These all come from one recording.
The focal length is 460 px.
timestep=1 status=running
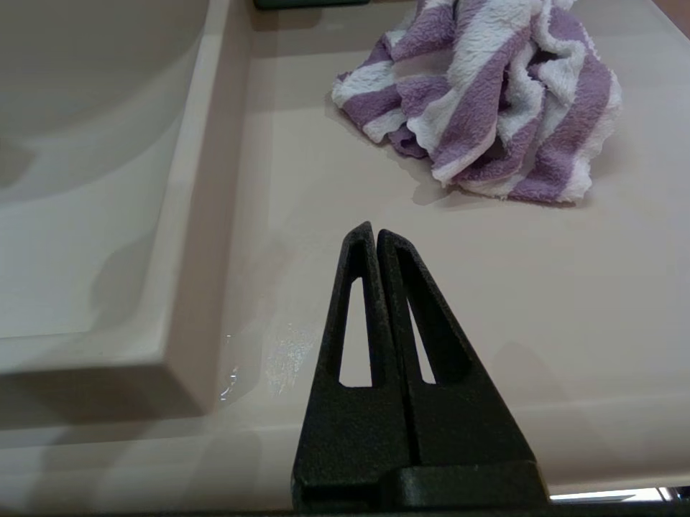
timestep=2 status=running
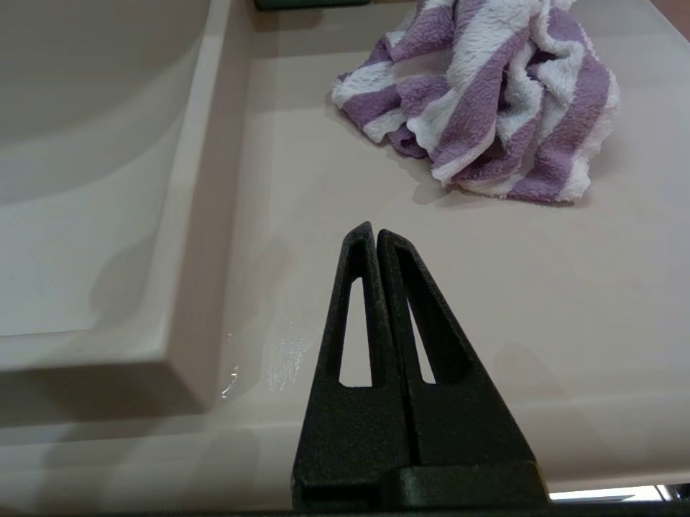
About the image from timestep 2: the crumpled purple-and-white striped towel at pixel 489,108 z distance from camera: 242 mm
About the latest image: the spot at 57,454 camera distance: 209 mm
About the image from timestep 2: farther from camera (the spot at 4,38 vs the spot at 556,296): The spot at 4,38
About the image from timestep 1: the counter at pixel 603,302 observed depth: 230 mm
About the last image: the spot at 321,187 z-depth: 292 mm
